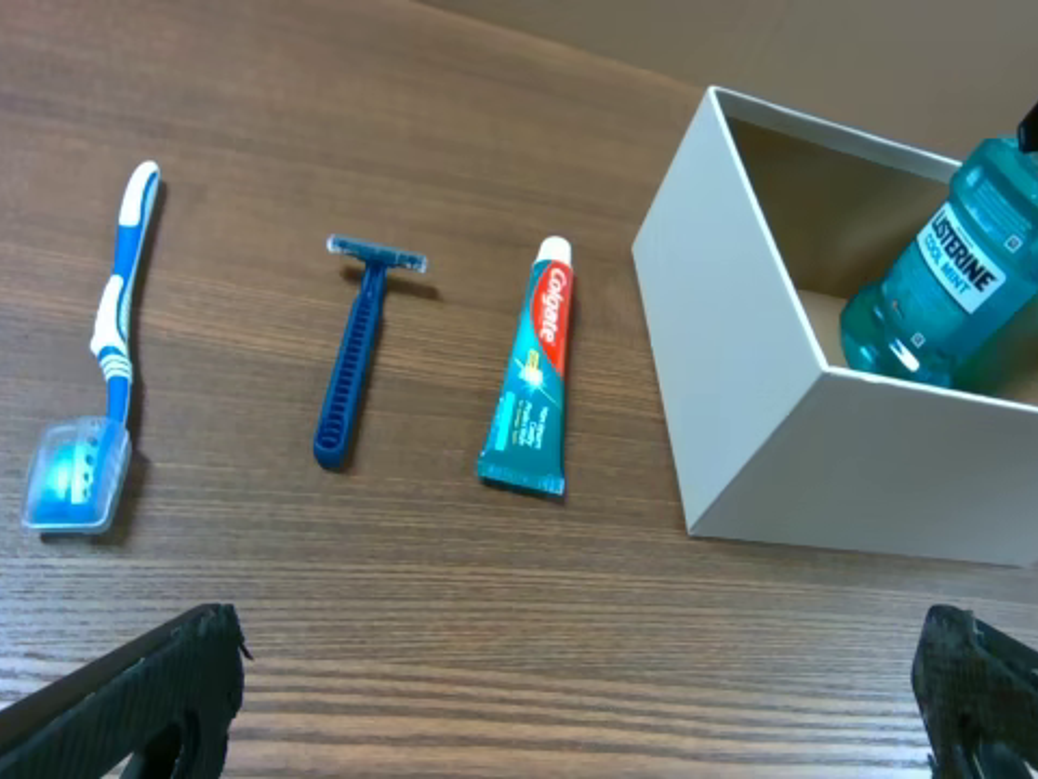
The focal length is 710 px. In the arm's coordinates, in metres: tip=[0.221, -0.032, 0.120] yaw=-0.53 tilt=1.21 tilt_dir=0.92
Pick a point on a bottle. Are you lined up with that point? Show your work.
Bottle: at (1017, 230)
Going straight down, the gripper lands: below the picture
Error right in the picture ≈ 0.205 m
Error up in the picture ≈ 0.220 m
Picture right, in the arm's axes = (cos(yaw), sin(yaw)) = (cos(-0.53), sin(-0.53)) = (0.863, -0.506)
Picture up, in the arm's axes = (-sin(yaw), cos(yaw)) = (0.506, 0.863)
Move = error right × picture right + error up × picture up = 0.205 × (0.863, -0.506) + 0.220 × (0.506, 0.863) = (0.288, 0.086) m
New position = tip + move = (0.221, -0.032) + (0.288, 0.086) = (0.509, 0.054) m
Length of the move = √(0.288² + 0.086²) = 0.301 m
Lined up (within 0.02 m)? 0.301 ≥ 0.02, so no
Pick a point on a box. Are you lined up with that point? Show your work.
Box: at (837, 457)
Going straight down, the gripper lands: below the picture
Error right in the picture ≈ 0.119 m
Error up in the picture ≈ 0.113 m
Picture right, in the arm's axes = (cos(yaw), sin(yaw)) = (cos(-0.53), sin(-0.53)) = (0.863, -0.506)
Picture up, in the arm's axes = (-sin(yaw), cos(yaw)) = (0.506, 0.863)
Move = error right × picture right + error up × picture up = 0.119 × (0.863, -0.506) + 0.113 × (0.506, 0.863) = (0.160, 0.037) m
New position = tip + move = (0.221, -0.032) + (0.160, 0.037) = (0.381, 0.005) m
Length of the move = √(0.160² + 0.037²) = 0.164 m
Lined up (within 0.02 m)? 0.164 ≥ 0.02, so no
